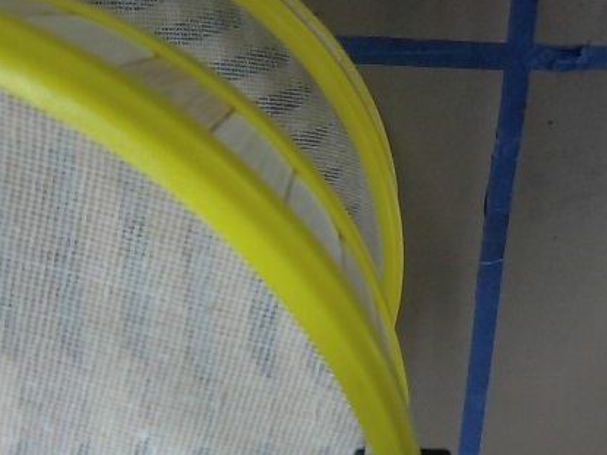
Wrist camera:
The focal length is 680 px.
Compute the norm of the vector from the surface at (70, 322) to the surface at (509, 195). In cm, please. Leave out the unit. 17.6
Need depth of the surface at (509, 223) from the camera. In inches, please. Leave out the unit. 10.8
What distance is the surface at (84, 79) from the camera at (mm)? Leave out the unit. 100
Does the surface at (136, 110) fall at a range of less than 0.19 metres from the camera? yes
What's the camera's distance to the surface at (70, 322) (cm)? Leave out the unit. 17.0
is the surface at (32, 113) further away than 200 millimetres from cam no
